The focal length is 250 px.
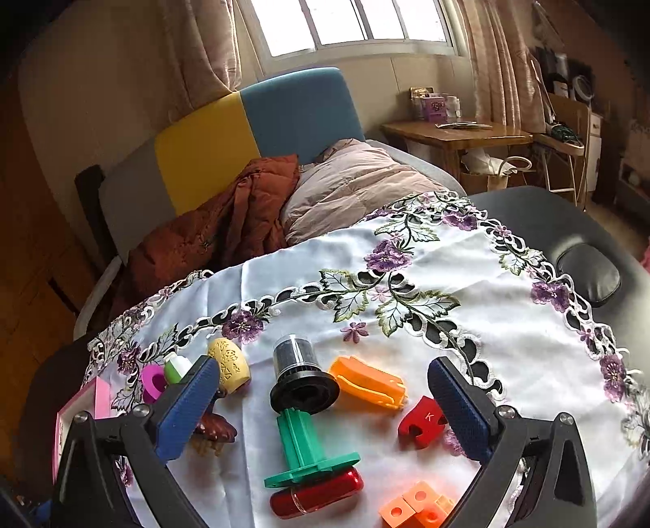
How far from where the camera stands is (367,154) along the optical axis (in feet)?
1.821

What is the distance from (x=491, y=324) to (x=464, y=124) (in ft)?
2.938

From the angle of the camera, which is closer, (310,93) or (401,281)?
(401,281)

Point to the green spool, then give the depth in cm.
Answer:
(305, 447), 15.3 cm

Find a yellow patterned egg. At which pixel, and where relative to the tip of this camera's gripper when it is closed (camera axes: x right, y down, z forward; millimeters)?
[232,364], offset (-94, 45, 104)

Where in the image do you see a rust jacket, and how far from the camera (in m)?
(211, 228), 0.594 m

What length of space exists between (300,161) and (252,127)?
21.0 cm

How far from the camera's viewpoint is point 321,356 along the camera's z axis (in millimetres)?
245

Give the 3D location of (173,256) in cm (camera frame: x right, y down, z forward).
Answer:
(-40.8, -7.4, 59.1)

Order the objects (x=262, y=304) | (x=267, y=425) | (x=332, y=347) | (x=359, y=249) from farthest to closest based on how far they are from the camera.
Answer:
(x=359, y=249) → (x=262, y=304) → (x=332, y=347) → (x=267, y=425)

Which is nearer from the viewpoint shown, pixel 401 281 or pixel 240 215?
pixel 401 281

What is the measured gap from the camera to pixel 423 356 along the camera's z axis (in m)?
0.215

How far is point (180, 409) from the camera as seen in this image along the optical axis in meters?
0.070

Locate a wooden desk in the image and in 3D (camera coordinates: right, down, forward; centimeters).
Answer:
[455, 136], at (43.7, -48.7, 63.5)

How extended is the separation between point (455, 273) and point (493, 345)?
0.348 ft

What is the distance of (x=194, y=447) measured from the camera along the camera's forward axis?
189 millimetres

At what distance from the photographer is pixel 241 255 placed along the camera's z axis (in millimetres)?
579

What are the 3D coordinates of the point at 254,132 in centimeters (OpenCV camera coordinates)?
(-23.4, -51.1, 70.8)

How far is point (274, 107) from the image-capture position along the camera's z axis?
2.234 ft

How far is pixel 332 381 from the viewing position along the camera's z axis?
0.185m

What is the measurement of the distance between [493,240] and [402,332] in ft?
0.672
